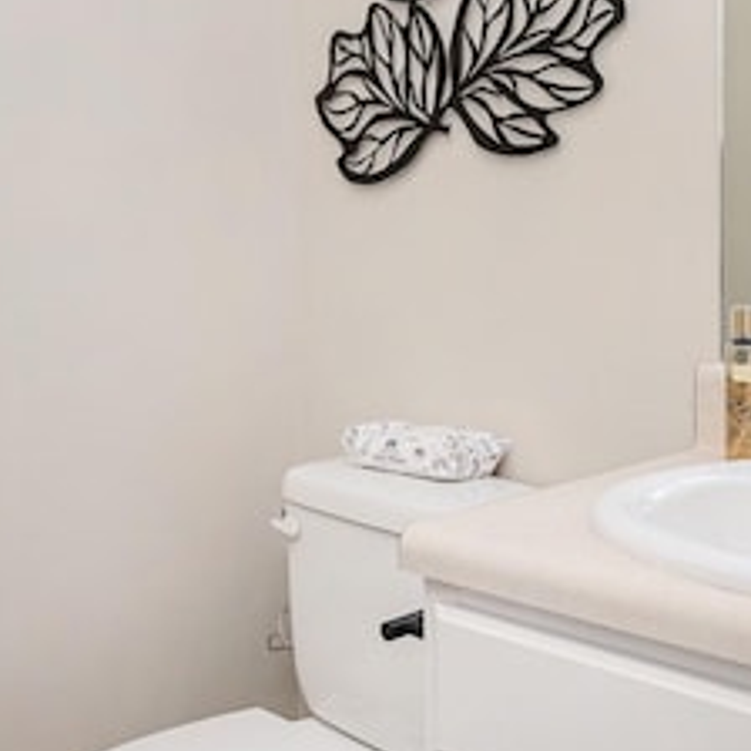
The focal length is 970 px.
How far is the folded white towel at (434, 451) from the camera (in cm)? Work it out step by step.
Edge pixels: (340, 443), (505, 460)
Real span ≈ 25.1 cm
Span in the image = √((505 - 340)² + (460 - 443)²) = 166 px
Distance from the camera = focal length · real span / span in the image = 970 · 25.1 / 166 = 146.7 cm
